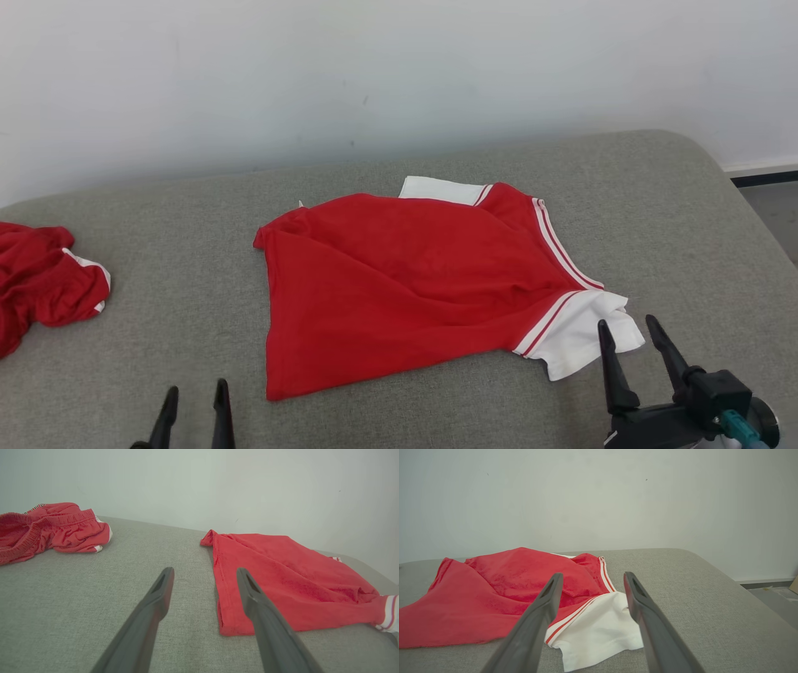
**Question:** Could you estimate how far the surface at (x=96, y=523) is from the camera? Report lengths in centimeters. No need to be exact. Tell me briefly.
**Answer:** Looks like 28 centimeters.

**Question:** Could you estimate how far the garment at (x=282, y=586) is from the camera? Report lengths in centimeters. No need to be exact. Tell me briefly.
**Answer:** The garment at (x=282, y=586) sits about 27 centimeters away.

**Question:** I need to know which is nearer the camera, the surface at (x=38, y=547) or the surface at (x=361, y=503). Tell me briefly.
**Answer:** The surface at (x=38, y=547).

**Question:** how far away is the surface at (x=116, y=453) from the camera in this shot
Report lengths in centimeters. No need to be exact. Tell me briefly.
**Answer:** 51 centimeters.

